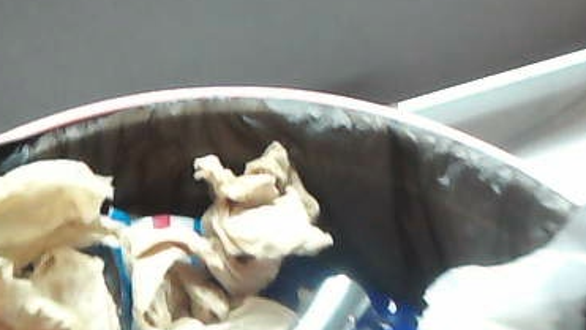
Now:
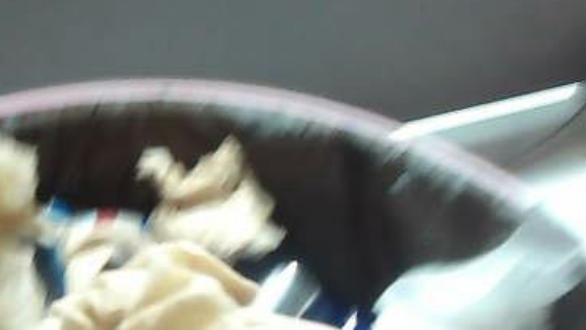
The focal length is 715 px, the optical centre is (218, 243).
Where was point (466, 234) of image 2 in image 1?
[511, 227]
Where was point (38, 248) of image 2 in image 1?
[106, 253]
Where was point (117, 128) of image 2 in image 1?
[172, 134]
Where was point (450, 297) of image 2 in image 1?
[495, 294]
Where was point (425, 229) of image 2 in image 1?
[471, 222]
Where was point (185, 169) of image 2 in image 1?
[237, 169]
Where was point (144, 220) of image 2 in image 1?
[200, 221]
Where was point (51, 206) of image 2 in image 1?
[112, 208]
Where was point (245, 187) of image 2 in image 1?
[294, 186]
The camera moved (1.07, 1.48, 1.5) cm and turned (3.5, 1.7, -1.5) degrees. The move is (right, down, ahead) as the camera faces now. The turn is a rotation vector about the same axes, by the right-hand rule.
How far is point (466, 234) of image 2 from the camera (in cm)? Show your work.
Match in image 1: (511, 227)
Lens distortion: small
Corrected for the turn = (511, 227) rotated by (-3.5, -1.7, 1.5) degrees = (486, 278)
Disparity in y = 278 - 234 = 44 px
Pixels from centre = 278 - 243 = 35 px
Depth = (focal length · move down - pixels from centre · move ahead) / disparity = (715 · 1.48 - 35 · 1.5) / 44 = (1058.2 - 52.5) / 44 = 1005.7 / 44 = 22.9 cm
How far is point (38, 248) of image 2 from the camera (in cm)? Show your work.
Match in image 1: (106, 253)
Lens distortion: small
Corrected for the turn = (106, 253) rotated by (-3.5, -1.7, 1.5) degrees = (83, 294)
Disparity in y = 294 - 248 = 46 px
Pixels from centre = 294 - 243 = 51 px
Depth = (focal length · move down - pixels from centre · move ahead) / disparity = (715 · 1.48 - 51 · 1.5) / 46 = (1058.2 - 76.5) / 46 = 981.7 / 46 = 21.3 cm
